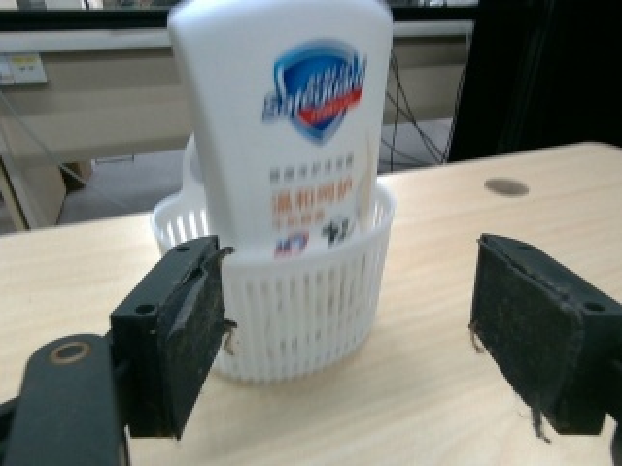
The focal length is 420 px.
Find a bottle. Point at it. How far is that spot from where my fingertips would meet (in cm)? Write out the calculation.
Where the fingertips would meet: pixel (354, 257), depth ~ 11.2 cm
Bottle: pixel (284, 59), depth ~ 15.7 cm
Forward = object depth - fingertip depth = 15.7 - 11.2 = 4.5 cm
Right of the fingertips ~ -2.2 cm
Down from the fingertips ~ -7.2 cm
Total distance = sqrt(forward**2 + right**2 + down**2) = sqrt(4.5**2 + (-2.2)**2 + (-7.2)**2) = 8.8 cm
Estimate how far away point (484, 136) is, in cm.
151.2
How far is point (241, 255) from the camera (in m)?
0.196
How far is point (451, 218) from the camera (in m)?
0.421
